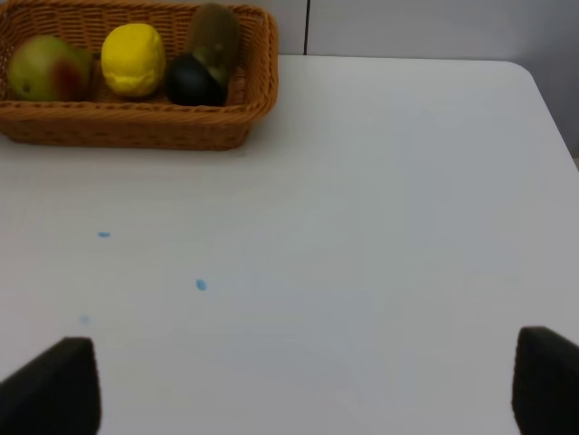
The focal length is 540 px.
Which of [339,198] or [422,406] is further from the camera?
[339,198]

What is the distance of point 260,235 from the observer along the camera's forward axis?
476 millimetres

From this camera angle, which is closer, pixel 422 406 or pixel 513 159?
pixel 422 406

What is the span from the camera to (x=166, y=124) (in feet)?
1.621

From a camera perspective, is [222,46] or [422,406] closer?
[422,406]

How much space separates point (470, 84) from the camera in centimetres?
63.7

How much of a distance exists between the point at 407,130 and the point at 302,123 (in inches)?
4.38

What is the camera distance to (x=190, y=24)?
0.588 m

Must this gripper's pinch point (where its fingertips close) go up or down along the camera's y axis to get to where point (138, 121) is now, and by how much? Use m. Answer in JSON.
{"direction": "up", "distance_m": 0.118}

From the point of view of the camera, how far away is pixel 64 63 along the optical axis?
523 millimetres

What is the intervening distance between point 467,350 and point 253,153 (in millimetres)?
271

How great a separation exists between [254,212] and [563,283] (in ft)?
0.876

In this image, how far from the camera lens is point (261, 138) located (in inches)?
22.09

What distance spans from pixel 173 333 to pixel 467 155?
1.111ft

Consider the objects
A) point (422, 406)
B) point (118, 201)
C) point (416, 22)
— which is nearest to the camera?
point (422, 406)

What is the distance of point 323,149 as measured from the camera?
1.815ft

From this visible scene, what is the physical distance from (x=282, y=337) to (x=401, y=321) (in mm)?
93

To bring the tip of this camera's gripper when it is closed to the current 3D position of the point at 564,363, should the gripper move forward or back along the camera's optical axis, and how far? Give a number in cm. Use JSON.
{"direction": "back", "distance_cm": 2.1}

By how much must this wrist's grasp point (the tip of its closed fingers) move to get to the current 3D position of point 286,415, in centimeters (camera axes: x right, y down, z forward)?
(-0.7, 10.2, 25.3)

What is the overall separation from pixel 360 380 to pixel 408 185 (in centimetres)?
20.8

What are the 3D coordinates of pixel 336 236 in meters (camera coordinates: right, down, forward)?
(0.041, 0.015, 0.478)

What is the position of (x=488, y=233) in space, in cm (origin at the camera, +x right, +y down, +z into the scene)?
(17.6, 1.2, 48.8)

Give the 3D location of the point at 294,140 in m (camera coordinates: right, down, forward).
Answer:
(0.005, -0.082, 0.561)

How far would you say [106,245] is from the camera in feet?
1.517

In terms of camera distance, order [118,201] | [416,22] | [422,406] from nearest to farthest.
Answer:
1. [422,406]
2. [118,201]
3. [416,22]

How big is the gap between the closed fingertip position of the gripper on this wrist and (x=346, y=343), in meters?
0.299

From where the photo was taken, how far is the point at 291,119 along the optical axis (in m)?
0.583
